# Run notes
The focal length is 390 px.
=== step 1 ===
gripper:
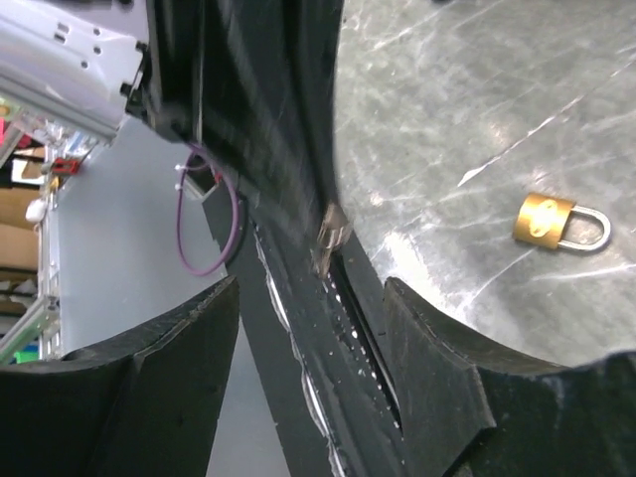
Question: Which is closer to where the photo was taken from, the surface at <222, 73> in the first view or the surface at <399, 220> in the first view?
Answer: The surface at <222, 73> in the first view, it seems.

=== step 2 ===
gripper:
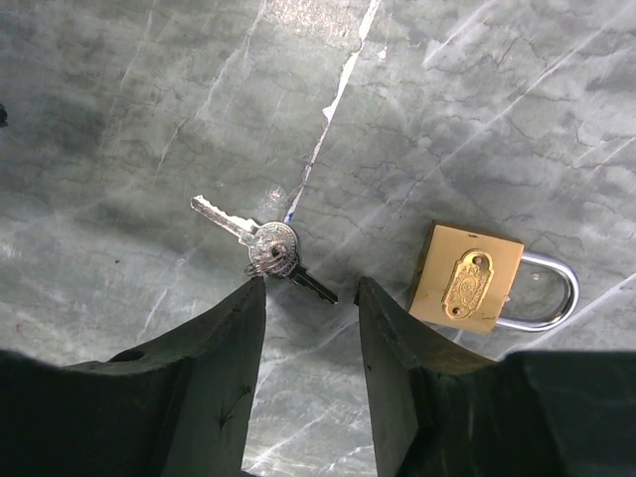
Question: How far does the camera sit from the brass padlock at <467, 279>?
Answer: Looks like 5.3 inches.

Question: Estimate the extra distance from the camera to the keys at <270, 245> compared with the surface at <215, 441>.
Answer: Estimated 2.6 inches.

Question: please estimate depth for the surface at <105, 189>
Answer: The camera is 5.9 inches from the surface at <105, 189>.

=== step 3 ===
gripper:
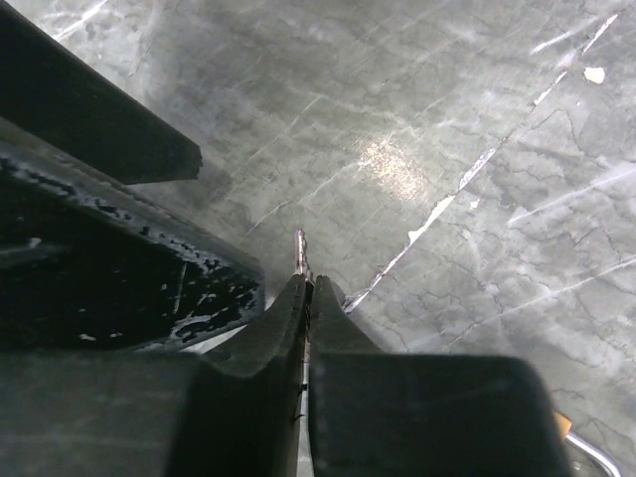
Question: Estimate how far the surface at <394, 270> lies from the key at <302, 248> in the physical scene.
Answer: Around 1.4 inches, point to point.

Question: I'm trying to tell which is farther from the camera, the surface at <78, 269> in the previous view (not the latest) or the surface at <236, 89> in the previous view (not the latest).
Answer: The surface at <78, 269> in the previous view (not the latest) lies farther out.

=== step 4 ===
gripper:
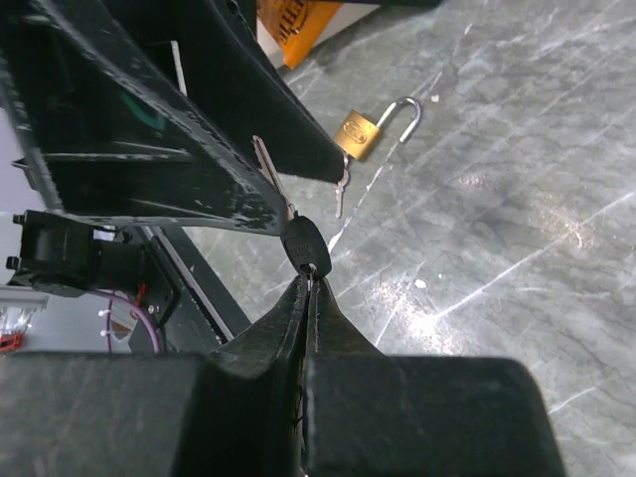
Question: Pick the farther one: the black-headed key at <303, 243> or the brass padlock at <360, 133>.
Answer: That's the brass padlock.

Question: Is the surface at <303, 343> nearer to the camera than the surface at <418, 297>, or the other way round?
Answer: That's the surface at <303, 343>.

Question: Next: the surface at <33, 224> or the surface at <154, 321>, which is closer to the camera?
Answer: Going with the surface at <33, 224>.

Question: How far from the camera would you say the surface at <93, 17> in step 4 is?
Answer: Depth: 4.2 inches.

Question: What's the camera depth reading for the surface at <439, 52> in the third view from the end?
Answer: Maybe 4.9 inches.

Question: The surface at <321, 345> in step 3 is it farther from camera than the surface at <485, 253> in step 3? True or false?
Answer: False.

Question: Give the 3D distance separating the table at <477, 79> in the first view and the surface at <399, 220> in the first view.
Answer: Approximately 5.6 inches.

